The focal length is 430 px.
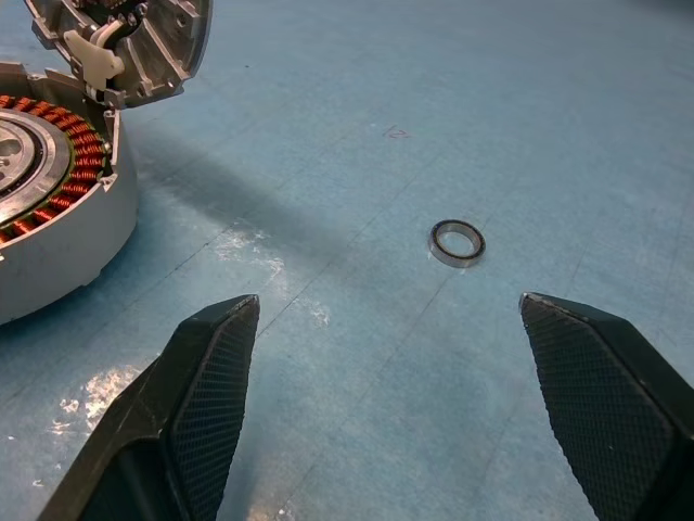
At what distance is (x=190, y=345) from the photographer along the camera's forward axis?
73mm

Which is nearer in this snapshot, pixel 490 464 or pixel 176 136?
pixel 490 464

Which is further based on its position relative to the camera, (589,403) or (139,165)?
(139,165)

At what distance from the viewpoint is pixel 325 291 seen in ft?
0.477

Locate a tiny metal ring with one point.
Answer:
(455, 242)

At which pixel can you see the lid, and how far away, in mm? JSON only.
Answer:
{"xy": [129, 43], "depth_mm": 124}

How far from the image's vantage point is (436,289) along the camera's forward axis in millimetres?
153

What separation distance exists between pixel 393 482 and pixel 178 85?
0.123 metres

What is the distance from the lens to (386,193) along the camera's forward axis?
180 mm

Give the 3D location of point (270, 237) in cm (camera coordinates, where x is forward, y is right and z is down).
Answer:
(15.7, -2.6, -0.9)

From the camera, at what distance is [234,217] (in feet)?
0.530

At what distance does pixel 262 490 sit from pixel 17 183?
0.110 metres

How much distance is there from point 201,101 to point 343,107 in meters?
0.069

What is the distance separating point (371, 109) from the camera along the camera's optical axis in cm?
21.8

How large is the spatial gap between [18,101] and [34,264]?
0.250 ft

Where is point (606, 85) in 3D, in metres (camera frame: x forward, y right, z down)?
(0.278, 0.174, -0.115)

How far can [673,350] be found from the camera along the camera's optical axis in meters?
0.151

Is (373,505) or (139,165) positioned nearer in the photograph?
(373,505)

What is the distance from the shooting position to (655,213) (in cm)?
19.8
